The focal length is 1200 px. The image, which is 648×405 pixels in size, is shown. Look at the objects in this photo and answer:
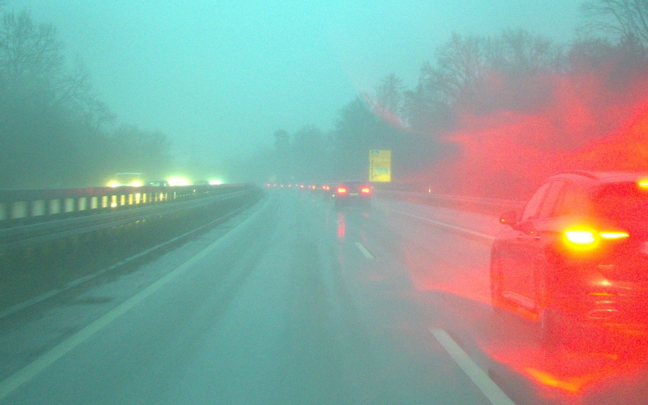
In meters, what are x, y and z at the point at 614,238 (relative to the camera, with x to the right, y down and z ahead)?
(2.20, 0.27, 9.07)

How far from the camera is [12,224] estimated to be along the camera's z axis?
1755 cm

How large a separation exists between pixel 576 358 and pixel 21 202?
10678 millimetres

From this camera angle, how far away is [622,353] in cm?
895

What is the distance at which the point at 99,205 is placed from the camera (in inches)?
955

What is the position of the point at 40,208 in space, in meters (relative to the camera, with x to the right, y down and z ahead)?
(-4.49, 0.09, 18.93)

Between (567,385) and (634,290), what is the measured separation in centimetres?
86

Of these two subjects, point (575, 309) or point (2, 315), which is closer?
point (575, 309)

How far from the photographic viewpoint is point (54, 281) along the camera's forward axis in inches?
600

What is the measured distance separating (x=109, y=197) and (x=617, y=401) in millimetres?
18503

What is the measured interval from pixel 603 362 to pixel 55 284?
859cm

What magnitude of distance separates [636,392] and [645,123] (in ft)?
6.66

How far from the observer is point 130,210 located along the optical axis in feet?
93.6

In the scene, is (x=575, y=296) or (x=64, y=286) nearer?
(x=575, y=296)

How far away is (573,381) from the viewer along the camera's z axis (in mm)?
9025

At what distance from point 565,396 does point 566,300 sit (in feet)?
2.40

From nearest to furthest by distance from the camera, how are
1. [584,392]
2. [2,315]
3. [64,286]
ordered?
[584,392], [2,315], [64,286]

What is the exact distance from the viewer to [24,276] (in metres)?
16.3

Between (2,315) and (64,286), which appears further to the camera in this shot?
(64,286)

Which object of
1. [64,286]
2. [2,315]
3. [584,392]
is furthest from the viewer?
[64,286]

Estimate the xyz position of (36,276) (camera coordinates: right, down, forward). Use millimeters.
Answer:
(-3827, 981, 15941)

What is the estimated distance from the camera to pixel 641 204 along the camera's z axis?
29.7 feet

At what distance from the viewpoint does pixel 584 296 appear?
8.97m
